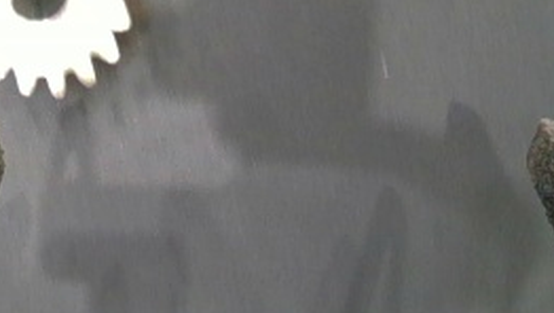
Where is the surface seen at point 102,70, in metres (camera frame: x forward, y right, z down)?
(0.182, -0.047, -0.023)

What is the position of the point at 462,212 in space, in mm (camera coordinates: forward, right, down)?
(191, 49, 15)

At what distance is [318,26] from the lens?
180 millimetres

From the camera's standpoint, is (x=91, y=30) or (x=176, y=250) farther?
(x=176, y=250)

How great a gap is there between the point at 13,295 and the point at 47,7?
8.7 centimetres

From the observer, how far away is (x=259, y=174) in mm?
189

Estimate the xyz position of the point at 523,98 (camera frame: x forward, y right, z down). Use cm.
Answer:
(18.4, 6.2, -1.5)

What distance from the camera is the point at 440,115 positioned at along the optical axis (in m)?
0.185

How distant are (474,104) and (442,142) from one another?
0.041 ft

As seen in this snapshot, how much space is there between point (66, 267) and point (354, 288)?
83mm

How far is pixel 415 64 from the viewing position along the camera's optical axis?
0.183 metres

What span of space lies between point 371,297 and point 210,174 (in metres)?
0.057

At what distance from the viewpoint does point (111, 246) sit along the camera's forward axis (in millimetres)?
193

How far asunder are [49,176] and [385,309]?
0.335 feet

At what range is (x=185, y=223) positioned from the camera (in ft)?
0.628

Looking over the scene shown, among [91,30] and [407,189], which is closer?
[91,30]

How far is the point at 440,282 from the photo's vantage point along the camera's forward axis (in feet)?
0.641

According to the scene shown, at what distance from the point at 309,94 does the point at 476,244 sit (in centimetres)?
6.1

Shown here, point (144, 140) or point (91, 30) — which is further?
point (144, 140)

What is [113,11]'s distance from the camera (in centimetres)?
15.5

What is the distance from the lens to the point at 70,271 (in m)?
0.194
